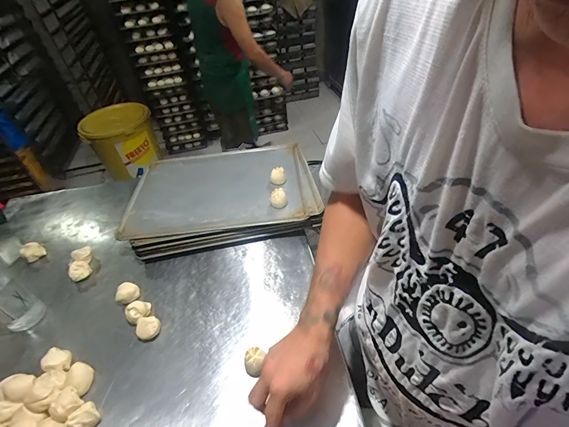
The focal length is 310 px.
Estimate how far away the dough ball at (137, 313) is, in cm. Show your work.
Endpoints: (124, 312), (151, 312)
Real size: about 5.5 cm
Size in pixels = 151 - 124 = 27 px
Distance from the camera = focal length * real size / size in pixels = 310 * 5.5 / 27 = 63.1 cm
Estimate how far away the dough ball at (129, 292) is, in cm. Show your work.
Endpoints: (115, 294), (140, 294)
Real size: about 5.4 cm
Size in pixels = 140 - 115 = 25 px
Distance from the camera = focal length * real size / size in pixels = 310 * 5.4 / 25 = 67.0 cm
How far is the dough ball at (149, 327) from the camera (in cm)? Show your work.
Endpoints: (135, 328), (160, 328)
Real size: about 4.9 cm
Size in pixels = 160 - 135 = 25 px
Distance from the camera = focal length * real size / size in pixels = 310 * 4.9 / 25 = 60.8 cm
